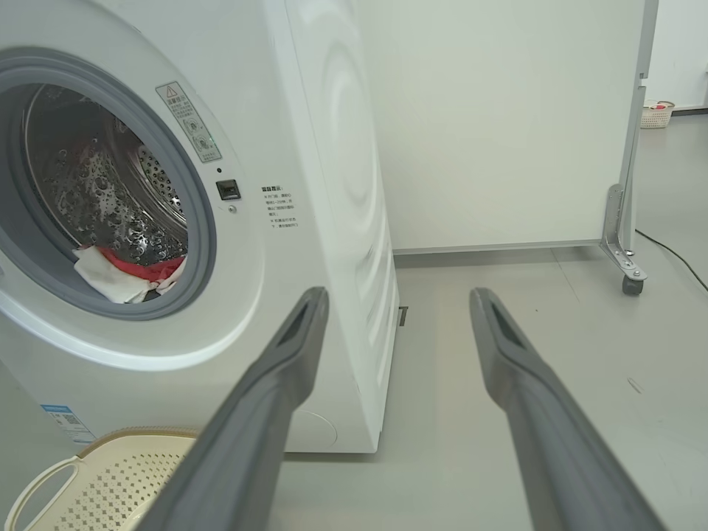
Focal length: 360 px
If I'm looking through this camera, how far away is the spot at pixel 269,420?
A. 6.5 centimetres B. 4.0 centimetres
A. 6.5 centimetres
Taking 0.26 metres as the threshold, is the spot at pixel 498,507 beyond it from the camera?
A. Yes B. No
A. Yes
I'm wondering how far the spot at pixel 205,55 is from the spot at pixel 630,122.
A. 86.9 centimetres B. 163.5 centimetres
A. 86.9 centimetres
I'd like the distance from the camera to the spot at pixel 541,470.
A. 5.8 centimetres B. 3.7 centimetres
A. 5.8 centimetres
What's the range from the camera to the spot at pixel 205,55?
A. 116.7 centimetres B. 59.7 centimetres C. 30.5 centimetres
C. 30.5 centimetres
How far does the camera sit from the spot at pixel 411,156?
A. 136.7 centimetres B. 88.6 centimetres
B. 88.6 centimetres
